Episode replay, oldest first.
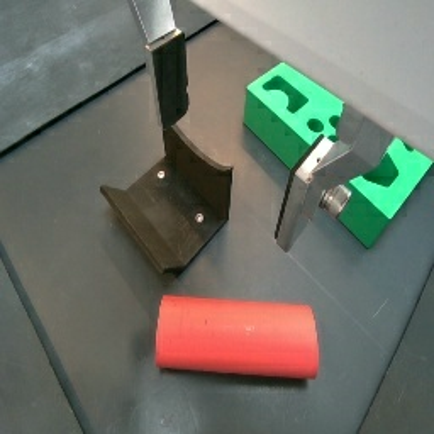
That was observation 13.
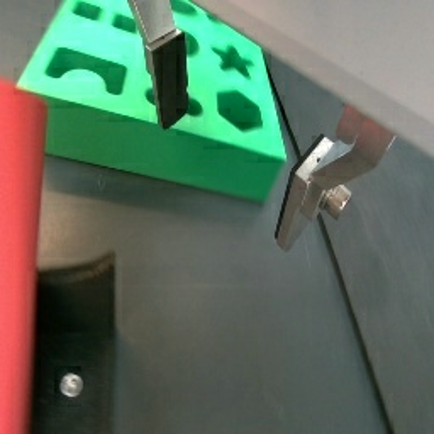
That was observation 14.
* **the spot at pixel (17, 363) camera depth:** 106 mm
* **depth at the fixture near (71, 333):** 169 mm
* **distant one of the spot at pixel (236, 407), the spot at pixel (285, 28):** The spot at pixel (236, 407)
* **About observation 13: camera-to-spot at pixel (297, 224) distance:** 128 mm
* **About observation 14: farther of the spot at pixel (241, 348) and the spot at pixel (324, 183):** The spot at pixel (241, 348)
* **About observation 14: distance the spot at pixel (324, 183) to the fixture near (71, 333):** 164 mm
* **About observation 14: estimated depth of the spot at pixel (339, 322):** 242 mm
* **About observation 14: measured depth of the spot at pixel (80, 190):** 230 mm
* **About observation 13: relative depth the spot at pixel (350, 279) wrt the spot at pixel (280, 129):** -55 mm
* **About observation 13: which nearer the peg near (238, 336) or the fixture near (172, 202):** The peg
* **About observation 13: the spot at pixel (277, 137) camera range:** 379 mm
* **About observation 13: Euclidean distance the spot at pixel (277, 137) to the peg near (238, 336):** 226 mm
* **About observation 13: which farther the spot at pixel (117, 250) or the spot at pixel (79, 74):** The spot at pixel (79, 74)
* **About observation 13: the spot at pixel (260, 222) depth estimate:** 344 mm
